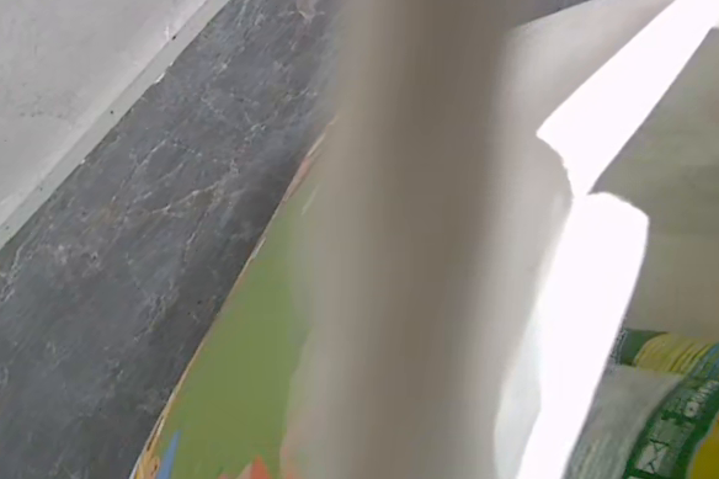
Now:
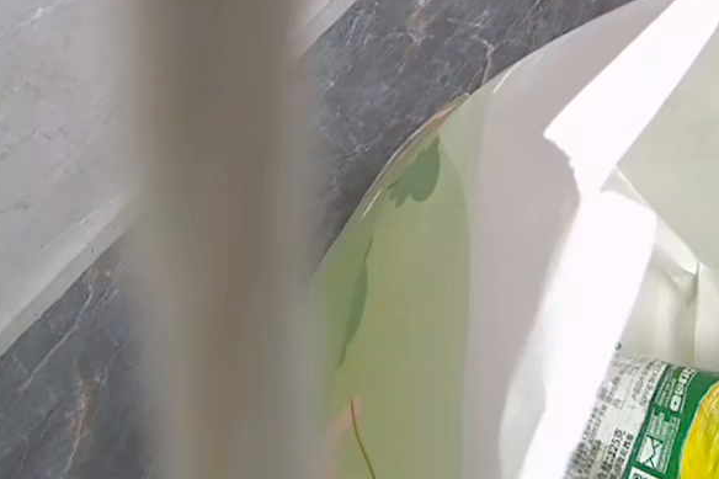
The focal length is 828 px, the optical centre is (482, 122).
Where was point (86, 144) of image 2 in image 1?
out of view
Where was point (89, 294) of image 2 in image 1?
out of view
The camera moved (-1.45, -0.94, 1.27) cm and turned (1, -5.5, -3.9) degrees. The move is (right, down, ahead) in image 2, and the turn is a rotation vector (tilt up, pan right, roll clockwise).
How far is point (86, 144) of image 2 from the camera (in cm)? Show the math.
Match in image 1: out of view, so can't triangulate
Depth by eye ≈ 48.1 cm
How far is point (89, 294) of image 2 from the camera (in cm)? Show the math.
Match in image 1: out of view, so can't triangulate
Depth by eye ≈ 47.9 cm
